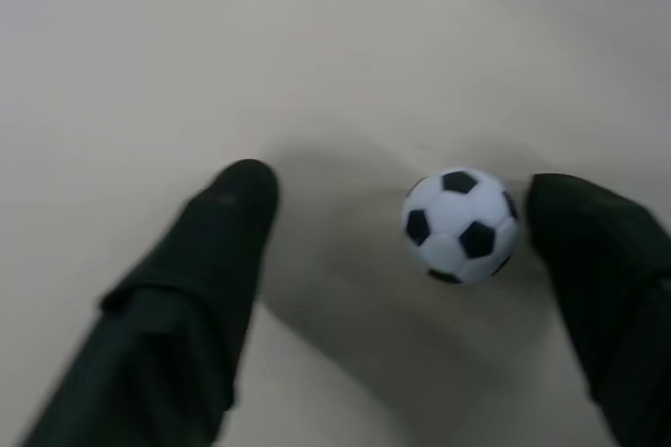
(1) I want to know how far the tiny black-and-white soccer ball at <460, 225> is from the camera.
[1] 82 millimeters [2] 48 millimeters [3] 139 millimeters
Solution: [1] 82 millimeters
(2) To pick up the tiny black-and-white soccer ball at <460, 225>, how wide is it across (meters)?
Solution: 0.019 meters
